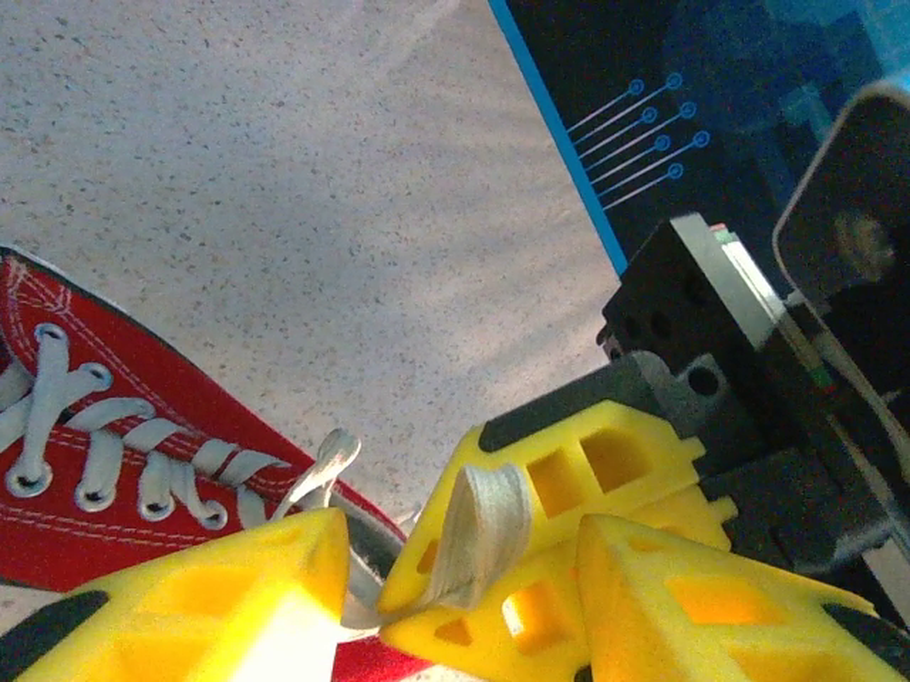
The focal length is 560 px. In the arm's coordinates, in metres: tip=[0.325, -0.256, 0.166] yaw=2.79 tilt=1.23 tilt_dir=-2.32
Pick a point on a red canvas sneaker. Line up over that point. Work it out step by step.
Red canvas sneaker: at (134, 462)
Going straight down, the gripper lands at: (462, 543)
Offset right in the image ≈ -0.024 m
Offset up in the image ≈ 0.034 m
Image right, in the arm's axes = (cos(yaw), sin(yaw)) = (cos(2.79), sin(2.79)) = (-0.939, 0.344)
Image up, in the arm's axes = (-sin(yaw), cos(yaw)) = (-0.344, -0.939)
Move = offset right * image right + offset up * image up = -0.024 * (-0.939, 0.344) + 0.034 * (-0.344, -0.939) = (0.011, -0.040) m
Goal = tip + move = (0.325, -0.256) + (0.011, -0.040) = (0.336, -0.296) m
Length of the move = sqrt(0.011^2 + (-0.040)^2) = 0.041 m
Already lined up (within 0.02 m)? 0.041 >= 0.02, so no
